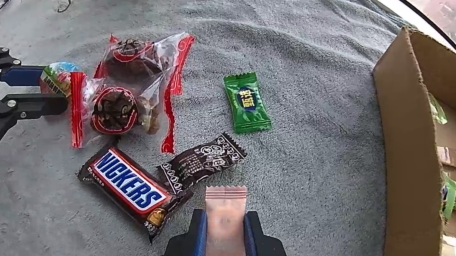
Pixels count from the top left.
Query: With y measured upward from the image's bottom edge, is the y of the long pink wafer packet at pixel (x=225, y=202) less than the y of the green candy at pixel (x=249, y=112)?
Result: yes
Query: Compared with the green candy at pixel (x=249, y=112), does the long pink wafer packet at pixel (x=225, y=202) have more room between it and the photo's bottom edge?
Result: no
